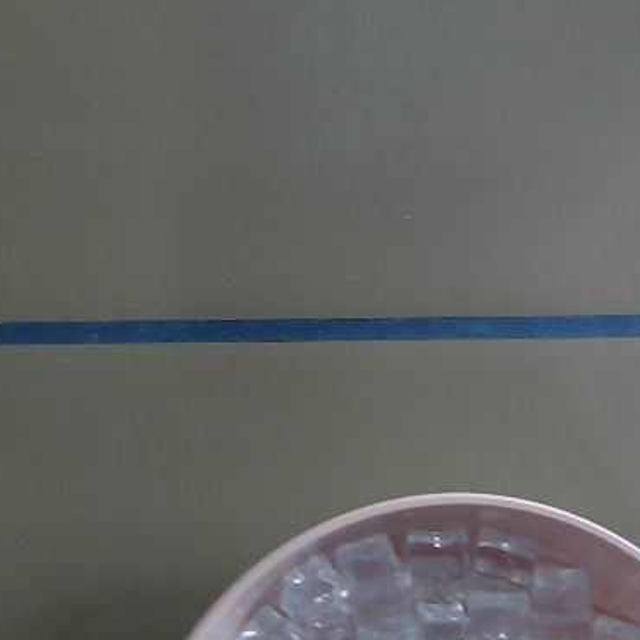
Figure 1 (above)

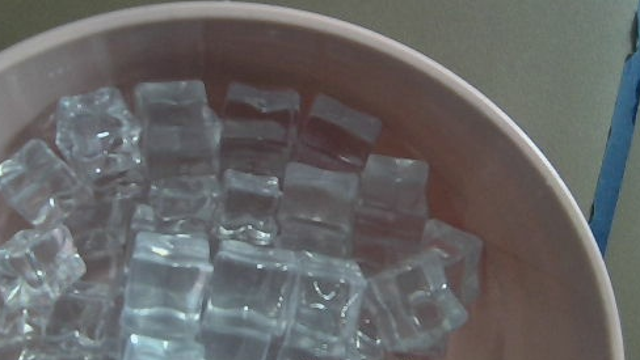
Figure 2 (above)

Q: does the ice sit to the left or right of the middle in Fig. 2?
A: Left.
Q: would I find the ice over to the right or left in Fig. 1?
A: Right.
